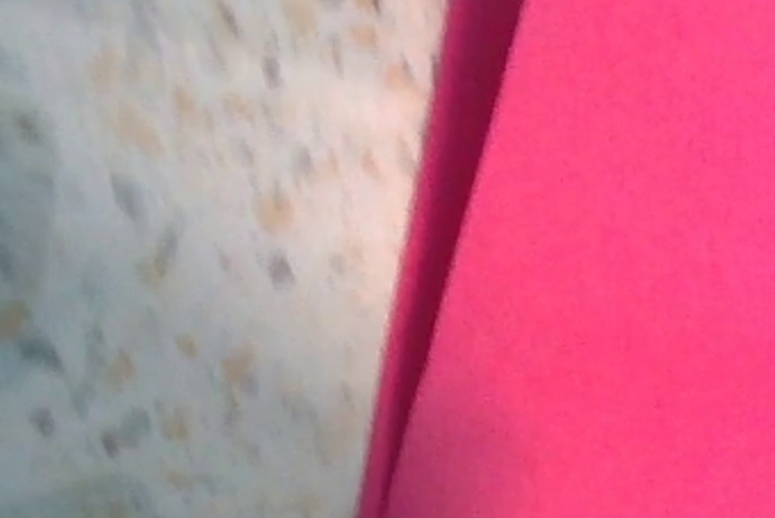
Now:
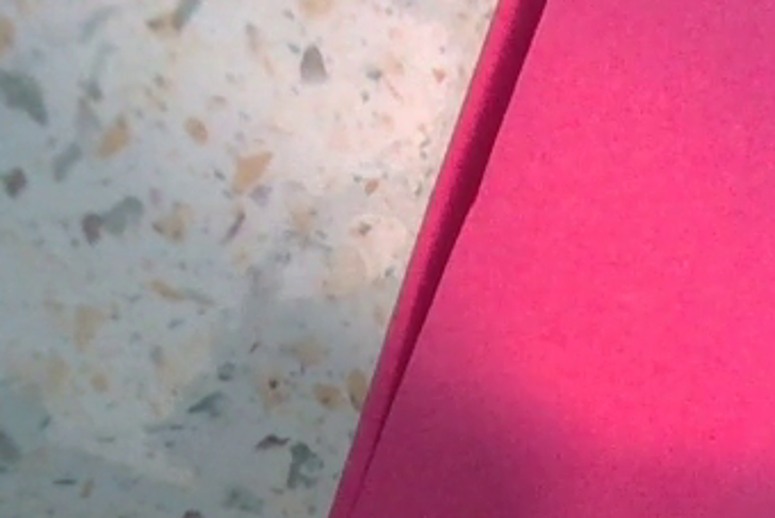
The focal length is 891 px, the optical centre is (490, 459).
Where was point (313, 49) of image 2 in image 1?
[279, 258]
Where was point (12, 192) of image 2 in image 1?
[42, 429]
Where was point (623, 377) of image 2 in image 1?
[621, 469]
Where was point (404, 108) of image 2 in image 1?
[368, 286]
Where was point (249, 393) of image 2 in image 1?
out of view
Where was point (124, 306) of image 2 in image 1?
[145, 499]
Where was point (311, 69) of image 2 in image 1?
[279, 275]
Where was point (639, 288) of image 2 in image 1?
[624, 387]
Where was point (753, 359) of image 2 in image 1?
[758, 427]
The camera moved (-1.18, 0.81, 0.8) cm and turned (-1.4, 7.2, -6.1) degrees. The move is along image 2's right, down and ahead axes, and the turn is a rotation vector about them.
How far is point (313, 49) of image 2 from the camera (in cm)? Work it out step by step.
Same point in image 1: (279, 258)
Lens distortion: small
With the camera's turn undone = (279, 258) rotated by (1.4, -7.2, 6.1) degrees = (180, 199)
Parallax in y = 199 - 49 = 150 px
Pixels from centre = 199 - 459 = -260 px
Depth = (focal length × move down - pixels from centre × move ahead) / parallax = (891 × 0.81 - (-260) × 0.8) / 150 = (721.71 - (-208)) / 150 = 929.71 / 150 = 6.2 cm
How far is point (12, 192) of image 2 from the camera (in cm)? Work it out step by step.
Same point in image 1: (42, 429)
Lens distortion: small
With the camera's turn undone = (42, 429) rotated by (1.4, -7.2, 6.1) degrees = (-102, 347)
Parallax in y = 347 - 192 = 155 px
Pixels from centre = 347 - 459 = -112 px
Depth = (focal length × move down - pixels from centre × move ahead) / parallax = (891 × 0.81 - (-112) × 0.8) / 155 = (721.71 - (-89.6)) / 155 = 811.31 / 155 = 5.2 cm
